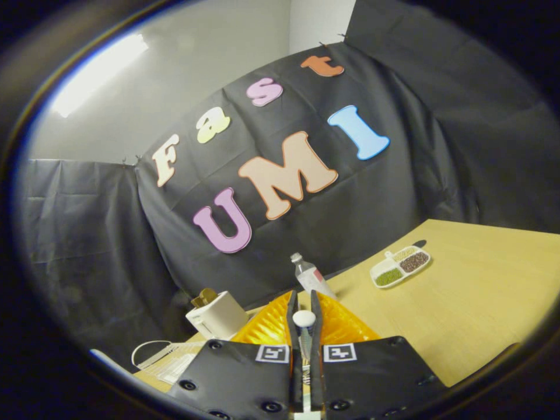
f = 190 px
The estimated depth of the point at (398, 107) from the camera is 0.593 m.
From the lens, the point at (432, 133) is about 0.546 m away.
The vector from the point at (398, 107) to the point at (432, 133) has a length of 0.198 m.
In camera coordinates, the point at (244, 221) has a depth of 0.875 m.
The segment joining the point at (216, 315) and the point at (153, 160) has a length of 1.185 m.
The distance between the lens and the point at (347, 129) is 0.722 m.
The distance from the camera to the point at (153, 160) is 1.070 m.
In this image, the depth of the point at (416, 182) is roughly 0.604 m.
